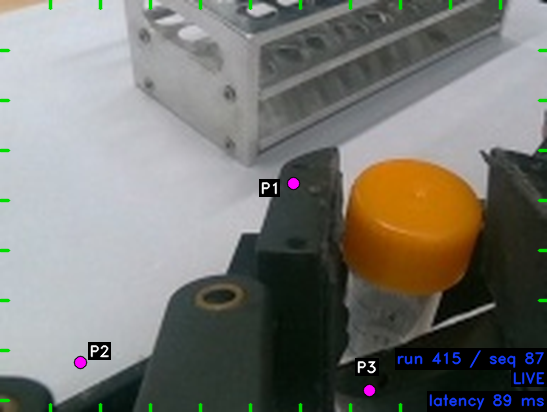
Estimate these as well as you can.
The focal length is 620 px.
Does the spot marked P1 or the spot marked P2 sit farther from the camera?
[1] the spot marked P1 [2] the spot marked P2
[2]
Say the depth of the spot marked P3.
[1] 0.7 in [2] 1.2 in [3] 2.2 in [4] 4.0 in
[4]
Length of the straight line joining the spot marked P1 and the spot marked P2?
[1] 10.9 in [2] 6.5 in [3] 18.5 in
[2]
